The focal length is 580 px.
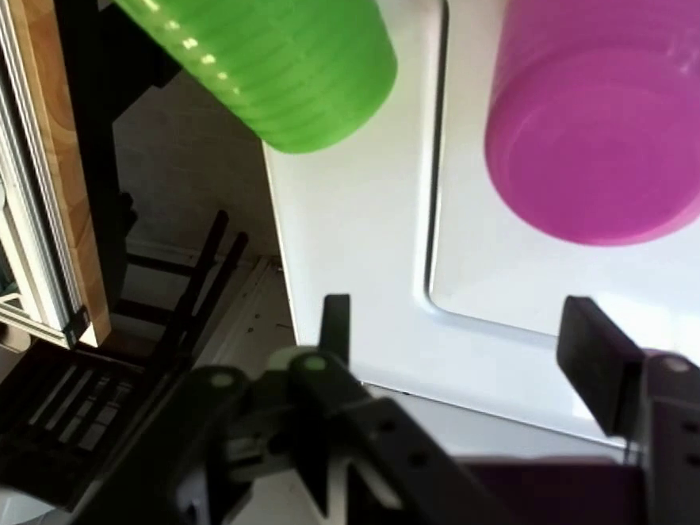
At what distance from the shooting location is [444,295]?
0.323 m

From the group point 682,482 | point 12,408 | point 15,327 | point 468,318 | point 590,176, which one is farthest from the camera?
point 12,408

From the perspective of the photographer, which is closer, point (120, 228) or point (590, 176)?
point (590, 176)

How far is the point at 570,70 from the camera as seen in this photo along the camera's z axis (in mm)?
133

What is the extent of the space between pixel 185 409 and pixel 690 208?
12.1 cm

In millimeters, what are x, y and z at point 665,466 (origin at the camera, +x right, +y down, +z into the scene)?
(46, 30, 85)

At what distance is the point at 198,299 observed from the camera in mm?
1715

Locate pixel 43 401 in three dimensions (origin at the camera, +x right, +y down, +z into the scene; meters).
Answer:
(-0.761, 0.346, 1.446)

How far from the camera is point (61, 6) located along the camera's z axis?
42.5 cm

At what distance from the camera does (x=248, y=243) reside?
1851mm

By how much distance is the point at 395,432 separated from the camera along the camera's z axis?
9.3 cm

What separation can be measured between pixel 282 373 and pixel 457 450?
1.147 feet

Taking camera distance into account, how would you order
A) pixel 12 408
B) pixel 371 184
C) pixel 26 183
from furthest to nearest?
pixel 12 408
pixel 26 183
pixel 371 184

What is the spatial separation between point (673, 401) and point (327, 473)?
6.3 cm

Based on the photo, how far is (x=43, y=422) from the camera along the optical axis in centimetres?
141.1

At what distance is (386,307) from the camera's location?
0.344 meters

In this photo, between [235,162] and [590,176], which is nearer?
[590,176]

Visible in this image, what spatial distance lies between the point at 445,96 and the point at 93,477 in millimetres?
1389

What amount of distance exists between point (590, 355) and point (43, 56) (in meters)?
0.425

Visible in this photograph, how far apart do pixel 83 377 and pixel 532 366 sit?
55.98 inches

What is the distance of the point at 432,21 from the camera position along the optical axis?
21.8 centimetres

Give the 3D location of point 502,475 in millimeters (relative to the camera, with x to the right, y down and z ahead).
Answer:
(24, 34, 92)

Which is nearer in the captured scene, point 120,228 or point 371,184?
point 371,184
